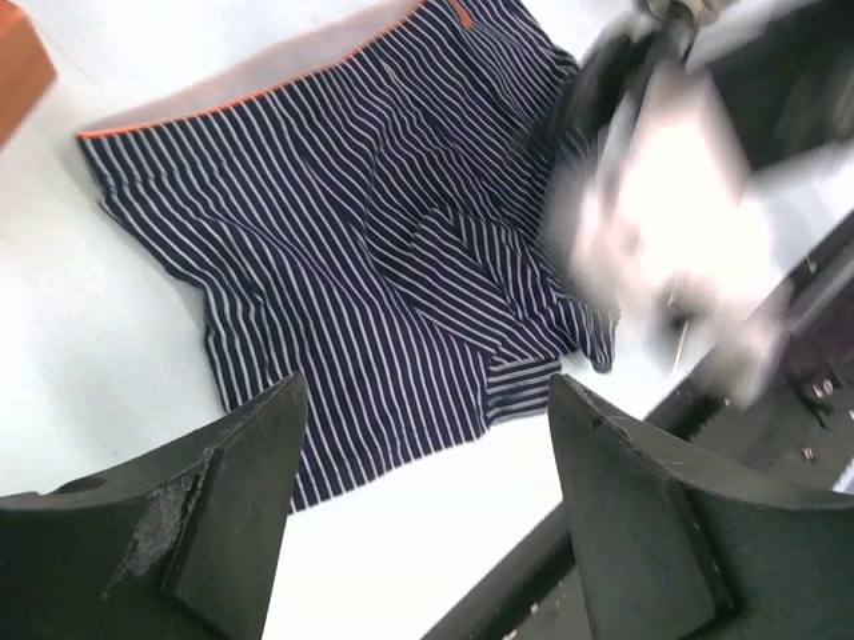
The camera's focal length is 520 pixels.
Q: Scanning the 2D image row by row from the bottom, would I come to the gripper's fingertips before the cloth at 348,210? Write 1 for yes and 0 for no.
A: 1.
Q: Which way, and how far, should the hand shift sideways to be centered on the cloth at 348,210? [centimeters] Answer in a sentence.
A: The TCP must translate sideways to align with the cloth at 348,210, by 4.5 centimeters to the left.
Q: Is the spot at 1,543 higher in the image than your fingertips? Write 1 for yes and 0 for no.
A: 0.
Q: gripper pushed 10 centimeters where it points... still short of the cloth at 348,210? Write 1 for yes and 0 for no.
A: 1
